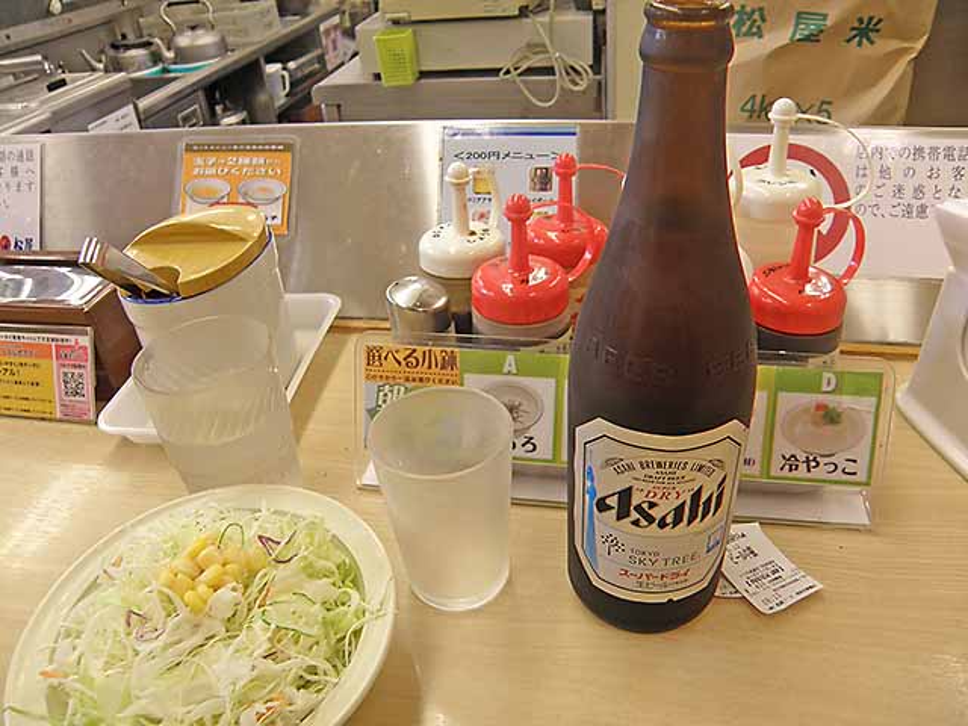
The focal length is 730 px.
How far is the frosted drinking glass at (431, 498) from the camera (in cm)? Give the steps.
Endpoints: (442, 386), (442, 610)
Real span ~ 10.5 cm
Span in the image = 610 - 386 = 224 px
Distance from the camera = focal length * real span / span in the image = 730 * 10.5 / 224 = 34.2 cm
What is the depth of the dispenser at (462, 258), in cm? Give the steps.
Endpoints: (455, 162), (467, 333)
Real span ~ 11.0 cm
Span in the image = sqrt((467 - 455)**2 + (333 - 162)**2) = 171 px
Distance from the camera = focal length * real span / span in the image = 730 * 11.0 / 171 = 47.0 cm
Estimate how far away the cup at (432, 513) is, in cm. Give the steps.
Endpoints: (442, 386), (442, 610)
Real span ~ 10.5 cm
Span in the image = 610 - 386 = 224 px
Distance from the camera = focal length * real span / span in the image = 730 * 10.5 / 224 = 34.2 cm
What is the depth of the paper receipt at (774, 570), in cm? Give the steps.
Endpoints: (732, 525), (807, 597)
Real span ~ 5.1 cm
Span in the image = sqrt((807 - 732)**2 + (597 - 525)**2) = 104 px
Distance from the camera = focal length * real span / span in the image = 730 * 5.1 / 104 = 35.8 cm
